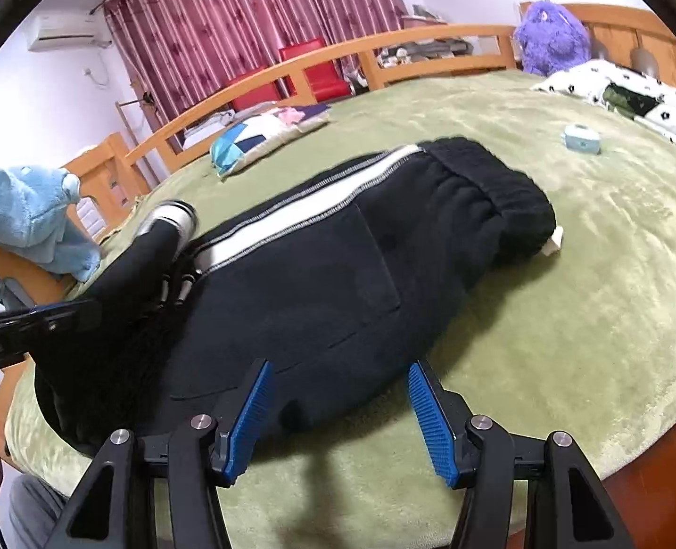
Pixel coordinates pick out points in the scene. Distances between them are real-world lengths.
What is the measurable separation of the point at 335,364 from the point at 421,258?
7.6cm

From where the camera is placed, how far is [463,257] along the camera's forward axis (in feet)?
0.48

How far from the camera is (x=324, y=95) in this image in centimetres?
164.0

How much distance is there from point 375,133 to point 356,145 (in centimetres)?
6.5

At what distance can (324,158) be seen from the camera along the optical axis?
502 mm

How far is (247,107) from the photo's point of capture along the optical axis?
190.8 centimetres

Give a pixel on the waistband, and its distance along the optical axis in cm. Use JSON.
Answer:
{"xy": [501, 192], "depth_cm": 16.3}

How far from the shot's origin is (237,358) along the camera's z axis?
17.8cm

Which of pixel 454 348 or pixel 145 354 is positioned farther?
pixel 145 354

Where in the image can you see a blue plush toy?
(29, 216)

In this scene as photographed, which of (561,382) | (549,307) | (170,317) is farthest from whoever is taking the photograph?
(170,317)

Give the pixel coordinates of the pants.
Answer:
(336, 272)

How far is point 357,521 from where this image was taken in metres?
0.10

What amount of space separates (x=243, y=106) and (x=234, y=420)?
2.37 m

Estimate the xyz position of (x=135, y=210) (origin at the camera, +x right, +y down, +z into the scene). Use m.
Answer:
(-0.854, -0.283, 0.996)

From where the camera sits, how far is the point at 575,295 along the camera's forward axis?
140mm

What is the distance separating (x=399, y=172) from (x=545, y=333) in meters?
0.16

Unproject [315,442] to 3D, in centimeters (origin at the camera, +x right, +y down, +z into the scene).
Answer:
(-1.2, 9.0, 13.8)

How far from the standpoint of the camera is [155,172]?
6.490 feet

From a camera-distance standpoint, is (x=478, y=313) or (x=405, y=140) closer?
(x=478, y=313)
